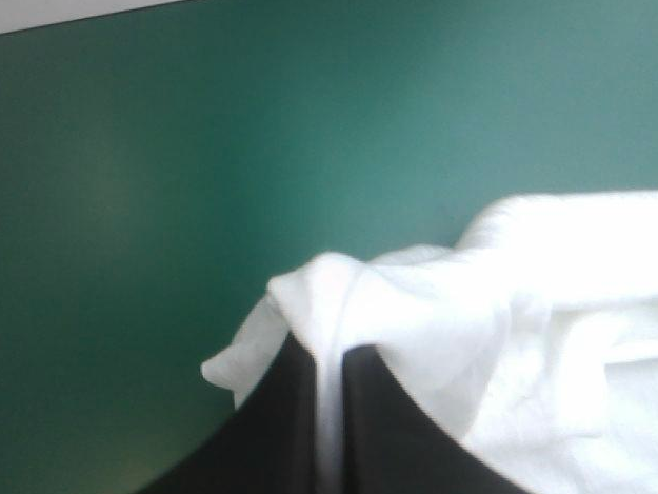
distance camera to the point at [571, 131] ... 29.5 cm
range the point at [571, 131] to the point at [526, 142] ... 2.5 cm
lens-to-point at [242, 243] distance ... 29.2 cm
the point at [434, 456] vs the point at [282, 23] closest ... the point at [434, 456]
depth reading for the point at [511, 16] ... 31.7 cm
measured depth of the point at [211, 45] ... 32.8 cm
